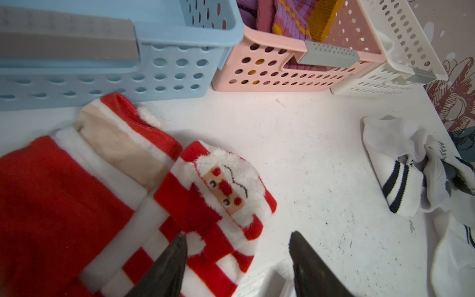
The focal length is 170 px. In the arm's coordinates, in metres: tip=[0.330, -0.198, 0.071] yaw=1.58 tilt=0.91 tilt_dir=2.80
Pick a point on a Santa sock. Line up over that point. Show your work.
Santa sock: at (226, 184)
Spot straight below the gripper: (216, 233)
Error right in the picture ≈ 0.000 m
Error up in the picture ≈ 0.032 m
Picture right, in the arm's axes = (cos(yaw), sin(yaw)) = (cos(1.58), sin(1.58)) = (-0.009, 1.000)
Picture up, in the arm's axes = (-sin(yaw), cos(yaw)) = (-1.000, -0.009)
Move = error right * picture right + error up * picture up = 0.000 * (-0.009, 1.000) + 0.032 * (-1.000, -0.009) = (-0.032, 0.000) m
New position = tip + move = (0.330, -0.198) + (-0.032, 0.000) = (0.298, -0.198) m
Length of the move = sqrt((-0.032)^2 + 0.000^2) = 0.032 m
Lined up before moving (within 0.02 m)? 0.032 >= 0.02, so no
